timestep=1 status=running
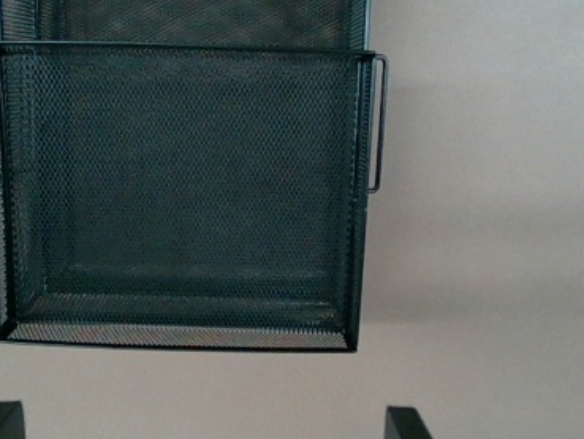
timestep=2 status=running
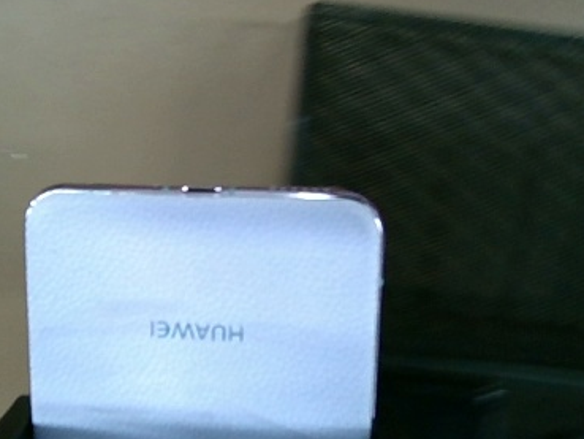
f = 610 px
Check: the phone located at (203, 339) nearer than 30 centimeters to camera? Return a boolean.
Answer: True
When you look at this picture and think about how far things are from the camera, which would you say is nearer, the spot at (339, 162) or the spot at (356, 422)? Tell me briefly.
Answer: The spot at (356, 422) is in front.
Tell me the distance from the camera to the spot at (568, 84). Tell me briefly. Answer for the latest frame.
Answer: Roughly 36.6 centimeters.
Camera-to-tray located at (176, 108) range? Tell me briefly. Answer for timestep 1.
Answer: About 51.5 centimeters.
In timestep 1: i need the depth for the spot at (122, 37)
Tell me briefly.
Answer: The camera is 50.5 centimeters from the spot at (122, 37).
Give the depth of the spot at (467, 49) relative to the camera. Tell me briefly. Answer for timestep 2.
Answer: I'd estimate 35.8 centimeters.
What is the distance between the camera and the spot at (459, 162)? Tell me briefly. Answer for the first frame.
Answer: The camera is 54.4 centimeters from the spot at (459, 162).
